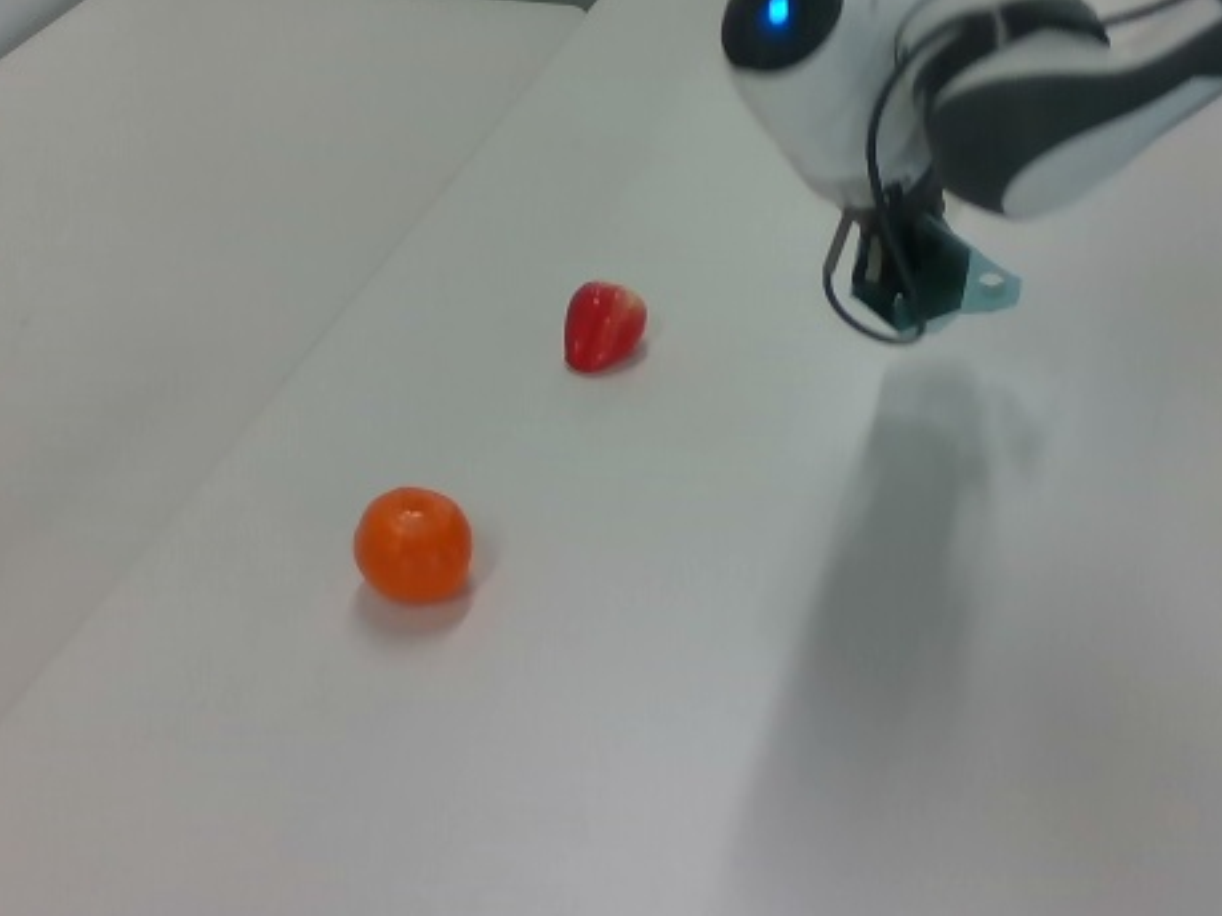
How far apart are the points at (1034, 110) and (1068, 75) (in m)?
0.025
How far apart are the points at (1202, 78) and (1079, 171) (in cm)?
7.1
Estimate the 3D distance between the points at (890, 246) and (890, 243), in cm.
0.2
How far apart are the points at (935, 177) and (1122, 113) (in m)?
0.208
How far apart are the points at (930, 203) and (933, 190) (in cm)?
1.0
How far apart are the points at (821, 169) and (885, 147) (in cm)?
3.7
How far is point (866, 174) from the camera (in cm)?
92.1
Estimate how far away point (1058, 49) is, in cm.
79.4
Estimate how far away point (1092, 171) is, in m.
0.800
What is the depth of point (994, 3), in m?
0.808
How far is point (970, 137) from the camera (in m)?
0.804
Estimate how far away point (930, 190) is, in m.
0.990
